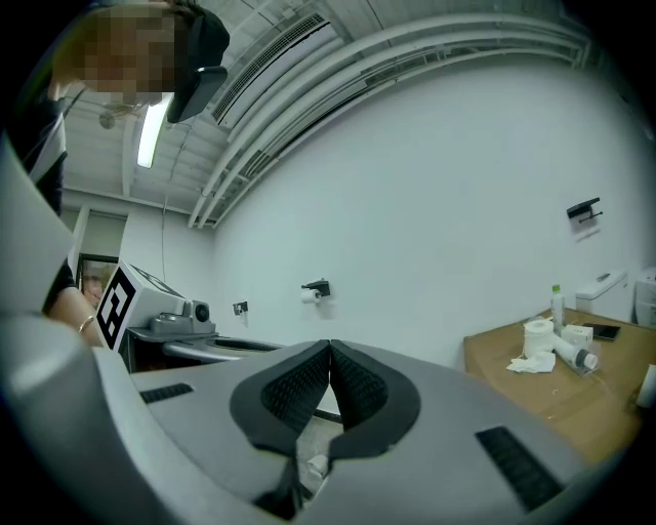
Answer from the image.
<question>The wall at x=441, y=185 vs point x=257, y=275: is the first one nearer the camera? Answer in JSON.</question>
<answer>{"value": true}</answer>
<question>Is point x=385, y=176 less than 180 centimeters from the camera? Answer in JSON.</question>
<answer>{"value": true}</answer>
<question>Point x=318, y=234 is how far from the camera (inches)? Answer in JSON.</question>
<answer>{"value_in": 44.0}</answer>
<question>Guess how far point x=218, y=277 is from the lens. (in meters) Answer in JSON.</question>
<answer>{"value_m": 2.126}</answer>
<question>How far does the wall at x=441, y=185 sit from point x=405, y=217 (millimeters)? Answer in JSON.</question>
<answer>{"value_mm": 283}</answer>
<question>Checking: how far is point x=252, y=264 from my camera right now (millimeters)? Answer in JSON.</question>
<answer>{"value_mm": 1581}</answer>
